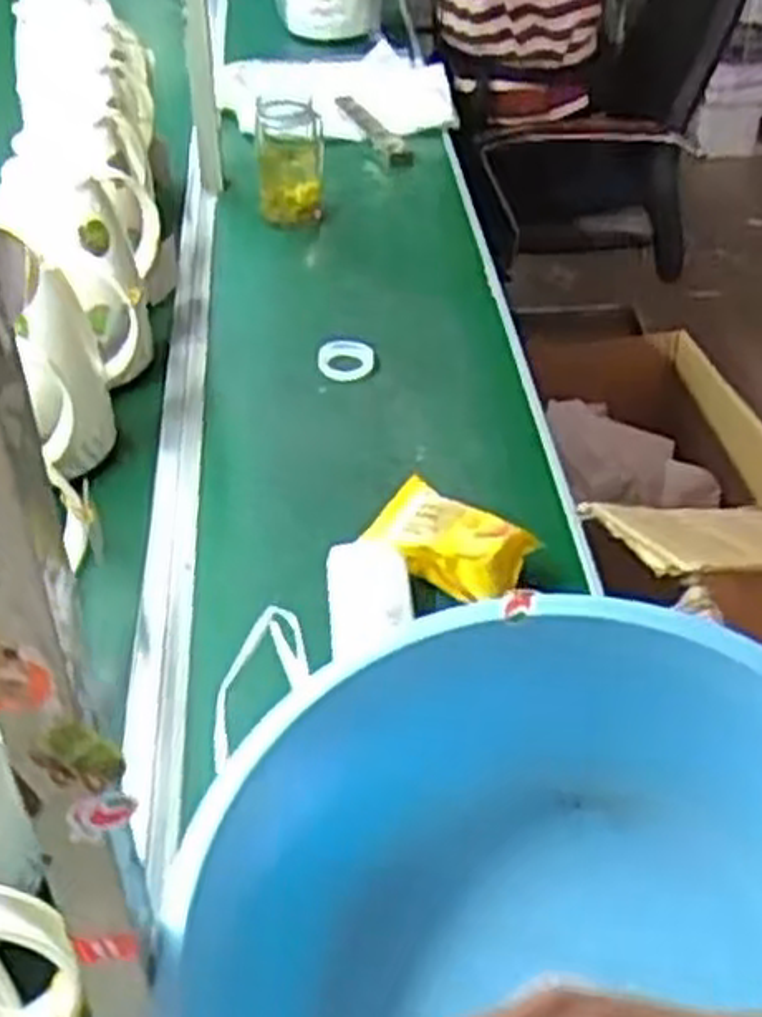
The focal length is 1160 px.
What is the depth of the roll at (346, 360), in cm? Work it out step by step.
Endpoints: (316, 360), (377, 360)
Real size ≈ 8.1 cm
Size in pixels = 377 - 316 = 61 px
Distance from the camera = focal length * real size / size in pixels = 1160 * 8.1 / 61 = 154.0 cm
